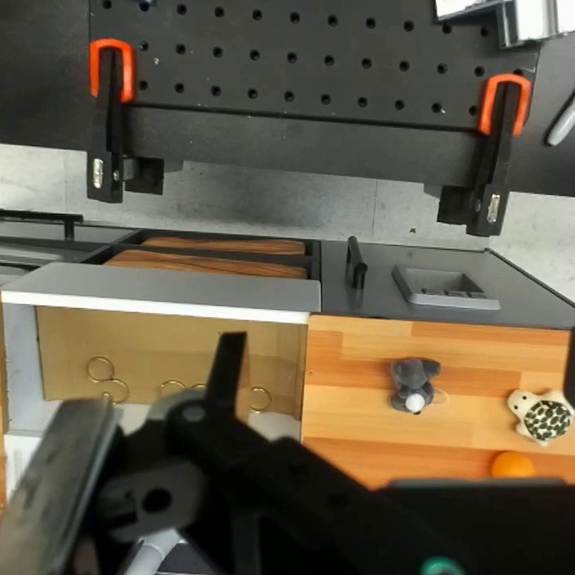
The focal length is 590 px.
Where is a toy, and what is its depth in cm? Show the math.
Position in the image: (545, 412)
Edges: (525, 390), (556, 437)
Size in the image = sqrt((556 - 525)^2 + (437 - 390)^2) = 56 px
Actual size ≈ 5.8 cm
Depth = focal length * actual size / size in the image = 590 * 5.8 / 56 = 61.1 cm
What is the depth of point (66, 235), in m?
1.012
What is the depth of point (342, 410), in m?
0.630
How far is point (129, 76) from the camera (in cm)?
43.6
